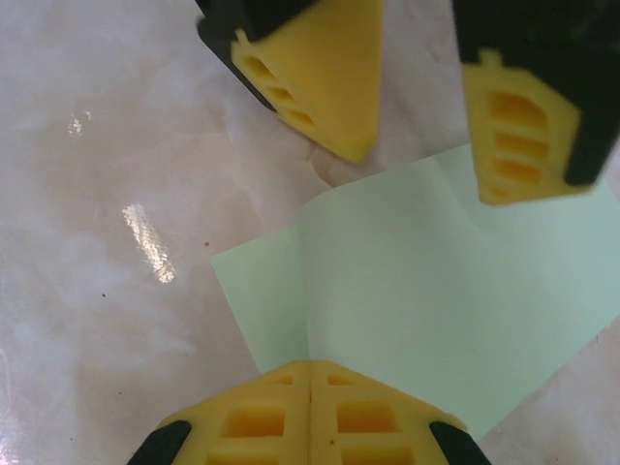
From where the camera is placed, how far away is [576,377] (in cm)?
17.4

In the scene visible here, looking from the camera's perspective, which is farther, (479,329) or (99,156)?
(479,329)

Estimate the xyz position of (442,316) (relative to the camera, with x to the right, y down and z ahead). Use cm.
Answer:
(5.1, 3.0, 14.6)

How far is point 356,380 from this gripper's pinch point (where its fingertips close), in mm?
18

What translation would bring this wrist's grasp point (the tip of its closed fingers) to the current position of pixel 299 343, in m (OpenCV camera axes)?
(-0.004, 0.002, 0.041)

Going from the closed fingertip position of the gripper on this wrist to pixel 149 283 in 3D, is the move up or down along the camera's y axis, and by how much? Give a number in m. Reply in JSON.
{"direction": "up", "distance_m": 0.020}

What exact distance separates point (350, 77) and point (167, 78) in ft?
0.226

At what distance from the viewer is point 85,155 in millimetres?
122

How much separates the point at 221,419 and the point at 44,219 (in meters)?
0.090

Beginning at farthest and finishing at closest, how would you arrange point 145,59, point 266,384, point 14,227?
point 145,59 → point 14,227 → point 266,384

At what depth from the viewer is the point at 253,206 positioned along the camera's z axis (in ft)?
0.448

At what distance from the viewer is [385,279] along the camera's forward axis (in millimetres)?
142

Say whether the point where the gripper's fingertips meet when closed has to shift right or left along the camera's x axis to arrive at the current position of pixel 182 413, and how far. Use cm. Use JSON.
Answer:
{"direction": "left", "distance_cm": 2.3}

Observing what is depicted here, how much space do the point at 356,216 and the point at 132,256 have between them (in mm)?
79

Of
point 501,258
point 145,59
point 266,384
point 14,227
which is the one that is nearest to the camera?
point 266,384

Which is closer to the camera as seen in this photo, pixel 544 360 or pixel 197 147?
pixel 197 147

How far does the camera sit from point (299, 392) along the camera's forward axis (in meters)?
0.073

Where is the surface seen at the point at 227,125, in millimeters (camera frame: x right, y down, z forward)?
(-30, -40, 138)

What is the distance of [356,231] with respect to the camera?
0.143 meters

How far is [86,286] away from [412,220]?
115 mm

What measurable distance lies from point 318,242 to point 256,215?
2.5 centimetres

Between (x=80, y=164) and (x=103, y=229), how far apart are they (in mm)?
22

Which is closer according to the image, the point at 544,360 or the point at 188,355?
the point at 188,355

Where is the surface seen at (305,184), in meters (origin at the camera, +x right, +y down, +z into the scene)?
(-0.002, -0.020, 0.145)

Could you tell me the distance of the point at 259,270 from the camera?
13.3cm

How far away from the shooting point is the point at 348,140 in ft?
0.390

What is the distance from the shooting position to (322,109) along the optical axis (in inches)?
4.12
